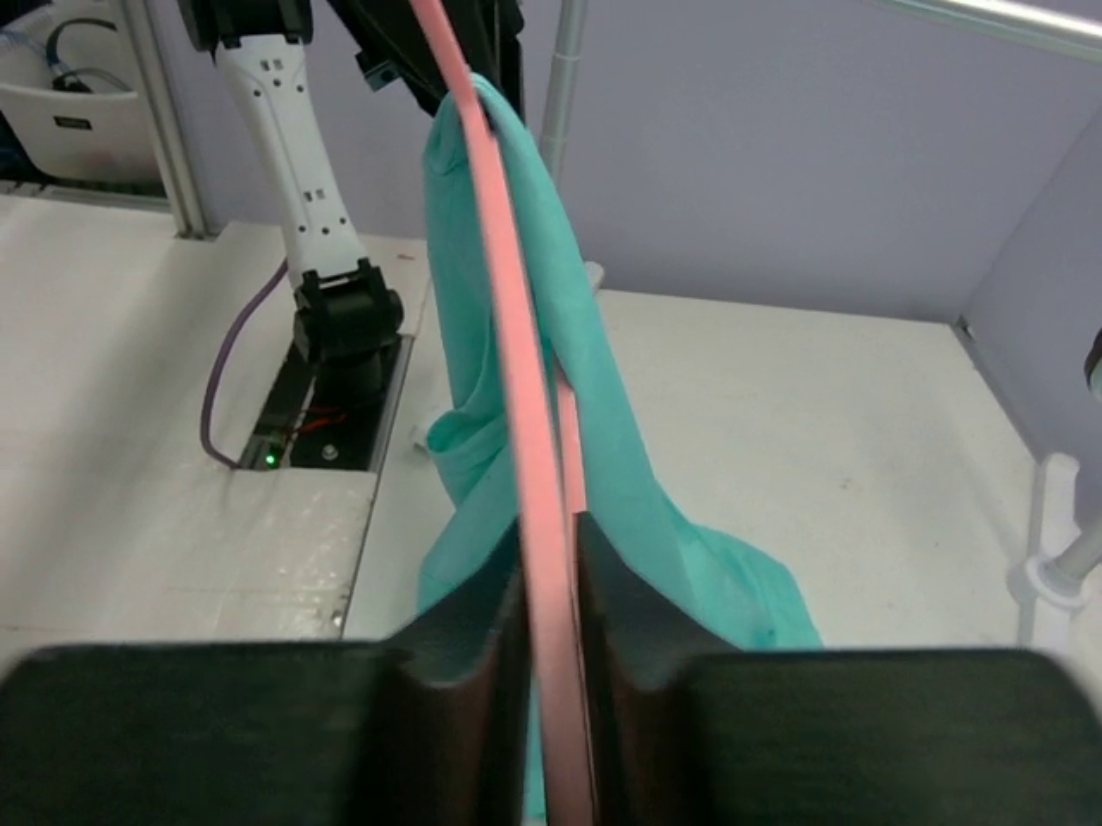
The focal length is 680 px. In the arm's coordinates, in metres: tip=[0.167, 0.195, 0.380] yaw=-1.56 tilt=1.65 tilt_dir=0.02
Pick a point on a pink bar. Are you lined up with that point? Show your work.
Pink bar: pixel (517, 345)
Going straight down, the gripper lands: below the picture
Gap right in the picture ≈ -0.011 m
Gap up in the picture ≈ 0.009 m
Picture right, in the arm's axes = (cos(yaw), sin(yaw)) = (cos(-1.56), sin(-1.56)) = (0.011, -1.000)
Picture up, in the arm's axes = (-sin(yaw), cos(yaw)) = (1.000, 0.011)
Move = gap right × picture right + gap up × picture up = -0.011 × (0.011, -1.000) + 0.009 × (1.000, 0.011) = (0.009, 0.011) m
New position = tip + move = (0.167, 0.195) + (0.009, 0.011) = (0.176, 0.206) m
Distance to move = √(0.009² + 0.011²) = 0.014 m
Lined up (within 0.02 m)? 0.014 < 0.02, so yes
